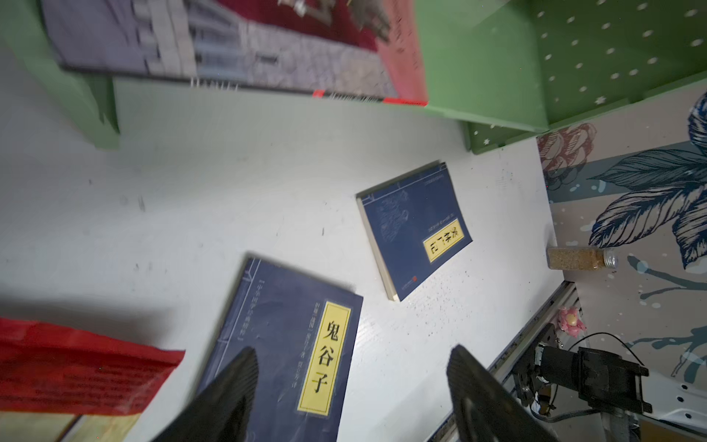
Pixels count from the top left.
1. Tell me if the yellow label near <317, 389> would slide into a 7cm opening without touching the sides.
Yes
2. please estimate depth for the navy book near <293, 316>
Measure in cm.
24.1cm
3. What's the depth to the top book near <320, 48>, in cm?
14.3cm
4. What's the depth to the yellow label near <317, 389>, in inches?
9.4in
